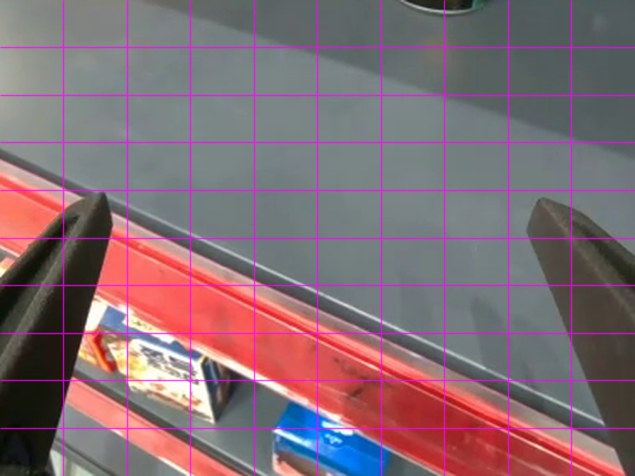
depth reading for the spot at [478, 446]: 21.3 cm
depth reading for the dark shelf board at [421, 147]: 27.9 cm
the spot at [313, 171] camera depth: 26.4 cm
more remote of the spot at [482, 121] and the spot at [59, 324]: the spot at [482, 121]
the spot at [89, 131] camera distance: 26.7 cm
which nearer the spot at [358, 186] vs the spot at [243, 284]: the spot at [243, 284]
